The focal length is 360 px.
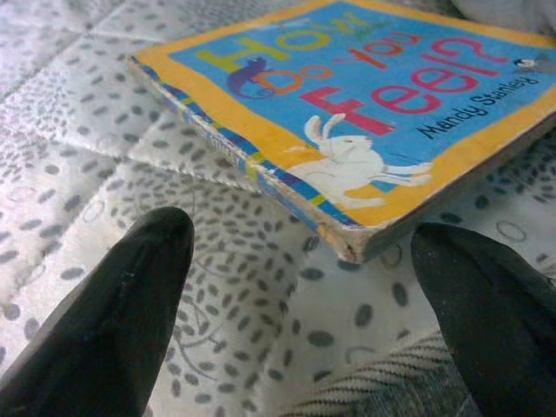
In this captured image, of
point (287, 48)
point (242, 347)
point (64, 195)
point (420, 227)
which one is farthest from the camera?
point (287, 48)

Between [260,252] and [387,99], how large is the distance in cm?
7.9

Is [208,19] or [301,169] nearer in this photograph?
[301,169]

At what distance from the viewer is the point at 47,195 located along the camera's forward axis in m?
0.16

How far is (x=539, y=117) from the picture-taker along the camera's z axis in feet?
0.41

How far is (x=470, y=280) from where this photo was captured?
0.07m

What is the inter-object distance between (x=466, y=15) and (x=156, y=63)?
18.1 cm

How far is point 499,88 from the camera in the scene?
0.463 feet

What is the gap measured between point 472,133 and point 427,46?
0.266 feet

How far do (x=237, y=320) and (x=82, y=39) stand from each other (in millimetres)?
232

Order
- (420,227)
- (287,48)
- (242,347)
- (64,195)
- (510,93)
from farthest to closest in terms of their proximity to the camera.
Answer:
(287,48) > (64,195) > (510,93) > (242,347) > (420,227)

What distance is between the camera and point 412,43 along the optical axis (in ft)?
0.60

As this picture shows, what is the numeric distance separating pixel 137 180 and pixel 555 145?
7.43 inches

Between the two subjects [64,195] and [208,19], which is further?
[208,19]

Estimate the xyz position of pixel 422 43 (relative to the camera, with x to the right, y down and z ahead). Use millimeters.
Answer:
(75, -84, 180)

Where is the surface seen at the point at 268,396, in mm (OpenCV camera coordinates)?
(-3, 57, 106)

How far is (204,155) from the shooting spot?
0.17 m

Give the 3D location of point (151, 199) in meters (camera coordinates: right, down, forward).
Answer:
(-0.055, -0.003, 0.154)

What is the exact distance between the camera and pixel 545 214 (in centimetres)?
13.2

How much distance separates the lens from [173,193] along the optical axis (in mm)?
154

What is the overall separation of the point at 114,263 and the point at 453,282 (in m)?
0.07

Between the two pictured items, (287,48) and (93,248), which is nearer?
(93,248)

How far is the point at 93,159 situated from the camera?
173 millimetres
